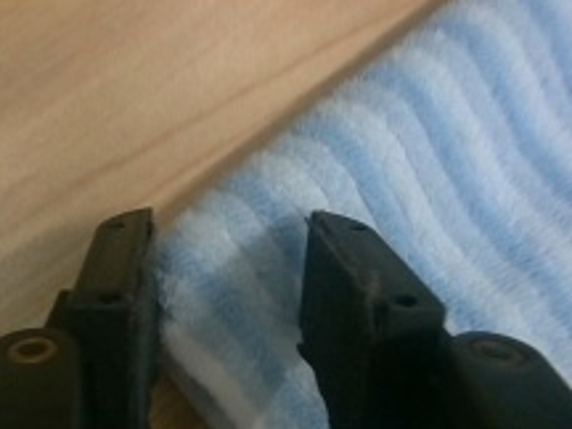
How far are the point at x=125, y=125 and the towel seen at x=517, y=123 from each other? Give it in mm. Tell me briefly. ~83mm
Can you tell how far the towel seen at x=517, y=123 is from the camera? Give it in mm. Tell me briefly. Somewhere near 132mm.
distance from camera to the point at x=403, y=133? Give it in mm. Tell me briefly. About 118mm from the camera.
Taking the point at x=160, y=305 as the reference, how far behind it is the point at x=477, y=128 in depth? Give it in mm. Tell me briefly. My estimate is 34mm.
